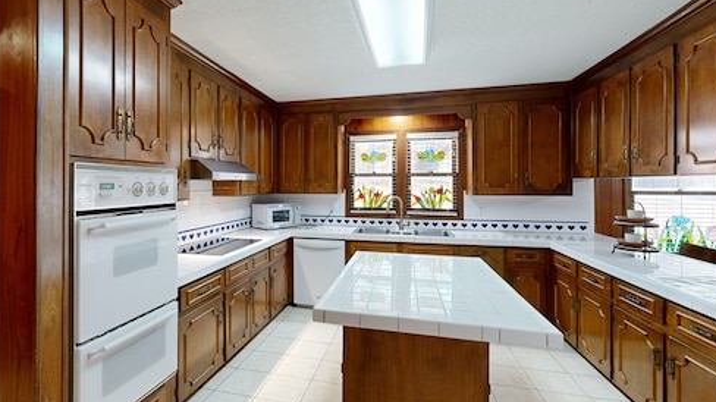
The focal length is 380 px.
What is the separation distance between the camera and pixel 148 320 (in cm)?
181

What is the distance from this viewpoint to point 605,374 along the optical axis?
2899 mm

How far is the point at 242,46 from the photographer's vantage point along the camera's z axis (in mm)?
2796

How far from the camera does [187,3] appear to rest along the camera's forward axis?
214cm

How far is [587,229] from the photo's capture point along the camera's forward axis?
4.30 metres

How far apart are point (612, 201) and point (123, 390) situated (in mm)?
4306

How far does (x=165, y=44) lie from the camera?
2.07 metres

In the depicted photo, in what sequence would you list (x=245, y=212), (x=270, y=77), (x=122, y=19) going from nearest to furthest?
(x=122, y=19), (x=270, y=77), (x=245, y=212)

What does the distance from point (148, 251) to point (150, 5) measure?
127 cm

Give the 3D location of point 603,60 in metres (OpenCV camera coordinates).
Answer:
(1.95, -1.12, 3.45)

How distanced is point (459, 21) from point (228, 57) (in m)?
1.73

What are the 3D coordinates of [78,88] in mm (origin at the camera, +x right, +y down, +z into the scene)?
(-1150, -460, 1479)

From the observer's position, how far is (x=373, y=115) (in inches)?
178

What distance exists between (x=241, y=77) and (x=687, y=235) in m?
3.93

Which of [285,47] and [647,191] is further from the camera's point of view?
[647,191]

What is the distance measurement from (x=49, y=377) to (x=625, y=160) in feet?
12.7

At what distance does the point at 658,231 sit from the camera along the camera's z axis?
11.7 ft

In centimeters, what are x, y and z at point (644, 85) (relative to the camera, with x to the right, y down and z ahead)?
(200, -80, 304)

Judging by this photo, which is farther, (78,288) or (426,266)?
(426,266)

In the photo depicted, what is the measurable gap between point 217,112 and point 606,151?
3.29 meters

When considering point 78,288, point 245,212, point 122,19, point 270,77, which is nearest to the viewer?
point 78,288

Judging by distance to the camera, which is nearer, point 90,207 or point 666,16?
point 90,207

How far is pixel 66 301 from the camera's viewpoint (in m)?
1.40
